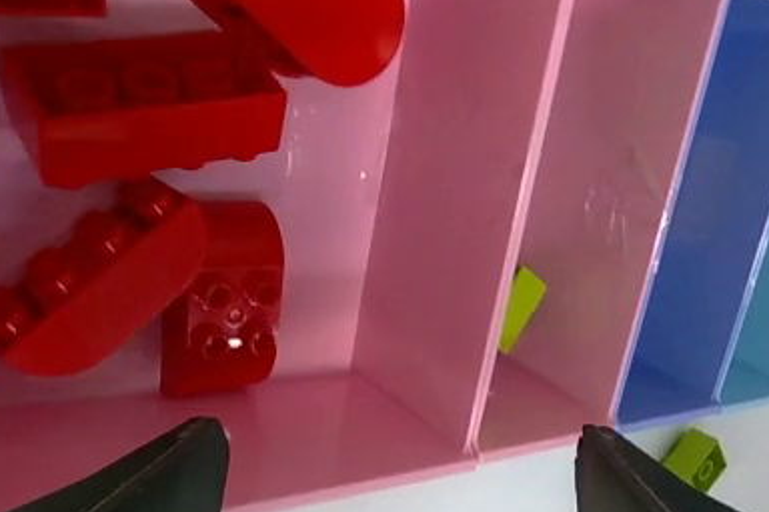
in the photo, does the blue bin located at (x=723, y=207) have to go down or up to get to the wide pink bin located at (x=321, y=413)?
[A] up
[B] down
B
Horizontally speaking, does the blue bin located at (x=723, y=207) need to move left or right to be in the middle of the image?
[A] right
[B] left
B
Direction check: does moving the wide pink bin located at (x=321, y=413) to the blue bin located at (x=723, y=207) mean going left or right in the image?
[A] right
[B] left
A
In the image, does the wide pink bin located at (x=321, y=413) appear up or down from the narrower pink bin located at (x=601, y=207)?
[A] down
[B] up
A
